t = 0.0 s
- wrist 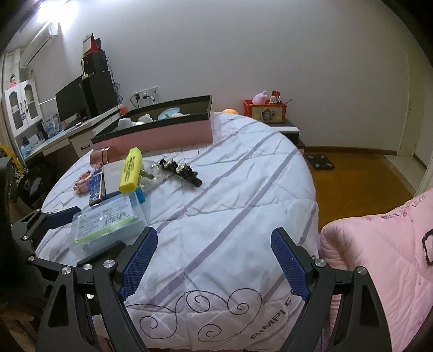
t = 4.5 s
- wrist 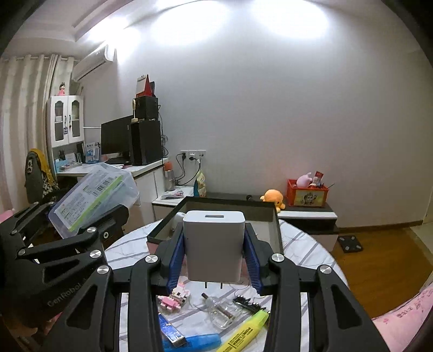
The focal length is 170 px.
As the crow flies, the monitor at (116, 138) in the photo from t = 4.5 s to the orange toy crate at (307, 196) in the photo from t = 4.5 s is 1808 mm.
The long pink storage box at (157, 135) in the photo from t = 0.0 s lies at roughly 295 mm from the camera.
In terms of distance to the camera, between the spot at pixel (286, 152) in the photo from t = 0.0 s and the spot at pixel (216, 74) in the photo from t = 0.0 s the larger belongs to the spot at pixel (216, 74) in the photo from t = 0.0 s.
